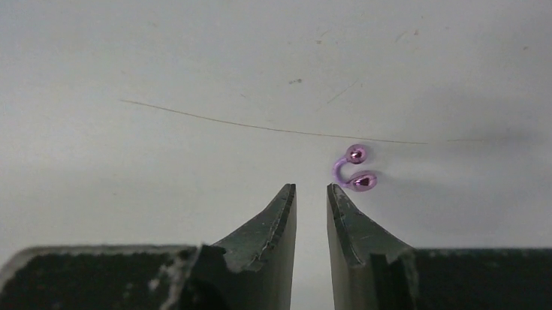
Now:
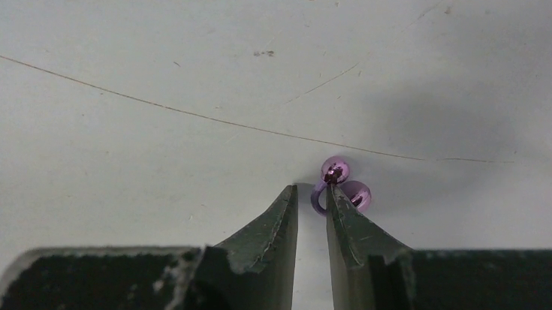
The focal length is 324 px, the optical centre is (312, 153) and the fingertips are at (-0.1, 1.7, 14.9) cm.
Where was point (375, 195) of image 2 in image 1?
[392, 174]
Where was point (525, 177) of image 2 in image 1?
[525, 151]
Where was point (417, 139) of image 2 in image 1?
[416, 127]
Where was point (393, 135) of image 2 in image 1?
[396, 126]
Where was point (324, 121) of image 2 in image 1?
[341, 121]
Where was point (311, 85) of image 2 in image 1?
[329, 98]
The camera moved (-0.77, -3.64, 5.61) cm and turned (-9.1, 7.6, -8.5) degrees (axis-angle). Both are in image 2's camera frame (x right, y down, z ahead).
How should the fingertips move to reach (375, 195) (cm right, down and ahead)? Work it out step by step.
Same point in image 1: (392, 174)
Lens distortion: small
Without the rotation = (392, 174) rotated by (9.1, -7.6, 8.5) degrees = (348, 131)
Shift in y = 131 − 195 = -64 px
Pixels from centre = 131 − 153 = -22 px
Depth = (focal length × move down − pixels from centre × move ahead) ÷ shift = (324 × (-3.64) − (-22) × 5.61) ÷ (-64) = (-1179.36 − (-123.42)) ÷ (-64) = -1055.94 ÷ (-64) = 16.5 cm
Right of the camera = (x − centre x) × depth ÷ focal length = (375 − 312) × 16.5 ÷ 324 = 3.2 cm
Down from the camera = (y − centre y) × depth ÷ focal length = (195 − 153) × 16.5 ÷ 324 = 2.1 cm
From the fingertips = (right, down, depth) − fingertips = (3.2, 2.1, 16.5) − (-0.1, 1.7, 14.9) = (3.3, 0.4, 1.6) cm
Would closing now pinch that exact spot? maybe
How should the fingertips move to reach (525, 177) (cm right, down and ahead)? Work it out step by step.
Same point in image 1: (525, 151)
Lens distortion: small
Without the rotation = (525, 151) rotated by (9.1, -7.6, 8.5) degrees = (471, 128)
Shift in x = 471 − 525 = -54 px
Pixels from centre = 471 − 312 = 159 px
Depth = (focal length × move right − pixels from centre × move ahead) ÷ shift = (324 × (-0.77) − 159 × 5.61) ÷ (-54) = (-249.48 − 891.99) ÷ (-54) = -1141.47 ÷ (-54) = 21.1 cm
Right of the camera = (x − centre x) × depth ÷ focal length = (525 − 312) × 21.1 ÷ 324 = 13.9 cm
Down from the camera = (y − centre y) × depth ÷ focal length = (177 − 153) × 21.1 ÷ 324 = 1.6 cm
From the fingertips = (right, down, depth) − fingertips = (13.9, 1.6, 21.1) − (-0.1, 1.7, 14.9) = (14.0, -0.1, 6.2) cm
Would closing now pinch that exact spot? no
